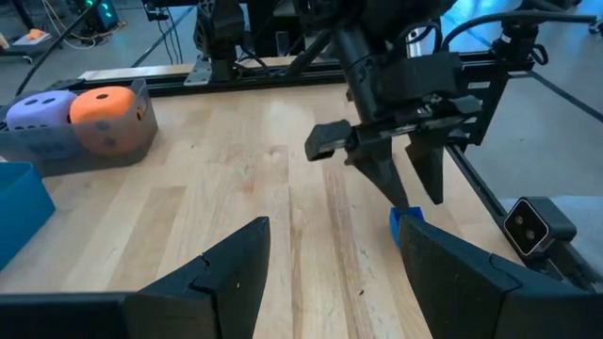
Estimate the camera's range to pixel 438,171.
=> 29.5 centimeters
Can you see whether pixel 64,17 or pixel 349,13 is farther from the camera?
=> pixel 64,17
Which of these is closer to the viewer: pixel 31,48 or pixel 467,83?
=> pixel 467,83
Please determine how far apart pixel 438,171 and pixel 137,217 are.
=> 34.9 centimeters
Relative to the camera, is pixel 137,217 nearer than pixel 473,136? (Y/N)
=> Y
